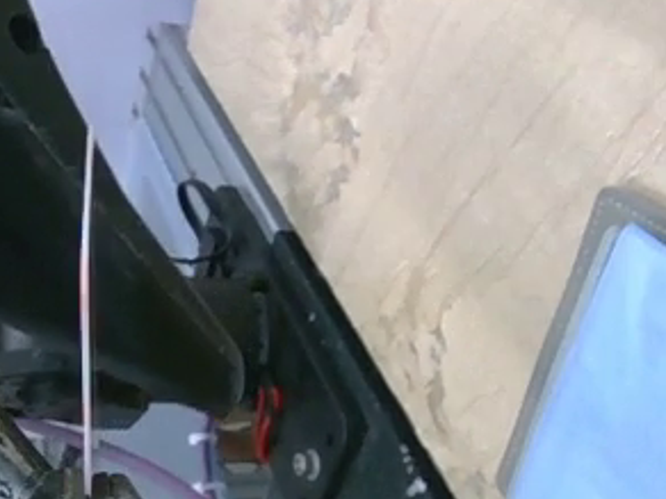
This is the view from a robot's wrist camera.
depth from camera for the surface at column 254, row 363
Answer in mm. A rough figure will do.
472 mm.
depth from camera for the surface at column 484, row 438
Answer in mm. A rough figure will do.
351 mm.
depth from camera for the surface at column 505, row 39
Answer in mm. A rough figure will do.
349 mm.
